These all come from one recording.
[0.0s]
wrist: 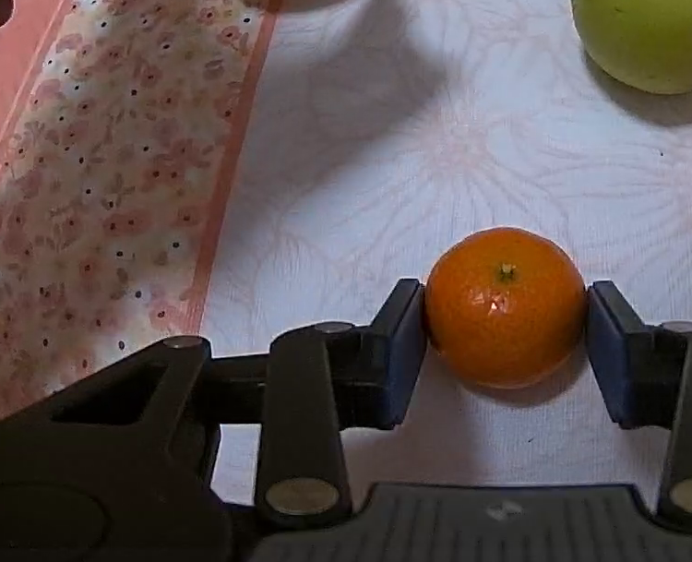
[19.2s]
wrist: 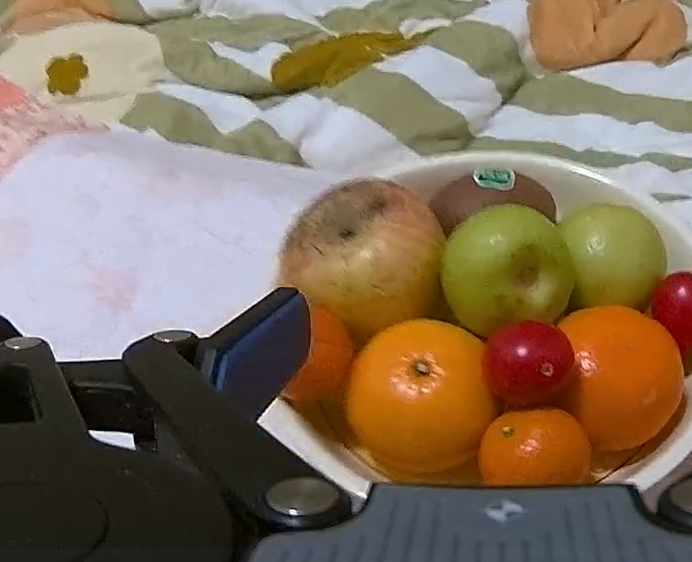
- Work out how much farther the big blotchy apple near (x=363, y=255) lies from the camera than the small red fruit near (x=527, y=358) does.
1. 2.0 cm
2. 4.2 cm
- 2.
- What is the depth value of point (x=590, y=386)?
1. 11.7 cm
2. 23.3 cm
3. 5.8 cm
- 2.
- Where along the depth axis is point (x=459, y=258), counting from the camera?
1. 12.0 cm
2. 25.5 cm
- 2.
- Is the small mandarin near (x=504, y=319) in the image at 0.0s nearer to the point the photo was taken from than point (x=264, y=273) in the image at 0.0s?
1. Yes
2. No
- 1.
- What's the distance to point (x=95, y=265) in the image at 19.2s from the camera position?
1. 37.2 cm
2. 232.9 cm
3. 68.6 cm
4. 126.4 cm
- 1.
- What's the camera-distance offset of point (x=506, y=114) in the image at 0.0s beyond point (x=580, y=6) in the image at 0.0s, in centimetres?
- 2.8 cm
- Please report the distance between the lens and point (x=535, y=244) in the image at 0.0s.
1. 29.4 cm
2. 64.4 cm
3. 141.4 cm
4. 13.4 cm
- 4.
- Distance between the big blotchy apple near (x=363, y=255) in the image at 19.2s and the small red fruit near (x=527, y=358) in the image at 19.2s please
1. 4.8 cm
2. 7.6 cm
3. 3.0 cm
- 2.
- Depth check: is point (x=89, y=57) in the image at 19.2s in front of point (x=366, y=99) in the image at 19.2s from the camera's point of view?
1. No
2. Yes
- 1.
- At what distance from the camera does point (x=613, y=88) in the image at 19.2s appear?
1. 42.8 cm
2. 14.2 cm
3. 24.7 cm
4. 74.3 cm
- 4.
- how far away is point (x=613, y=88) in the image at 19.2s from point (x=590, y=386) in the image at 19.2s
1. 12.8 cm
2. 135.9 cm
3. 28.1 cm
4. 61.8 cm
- 4.
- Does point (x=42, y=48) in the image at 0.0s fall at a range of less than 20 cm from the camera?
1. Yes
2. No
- 2.
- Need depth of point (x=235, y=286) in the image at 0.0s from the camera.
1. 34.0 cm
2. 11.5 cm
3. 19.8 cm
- 3.
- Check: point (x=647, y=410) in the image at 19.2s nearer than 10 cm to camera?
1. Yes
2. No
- 2.
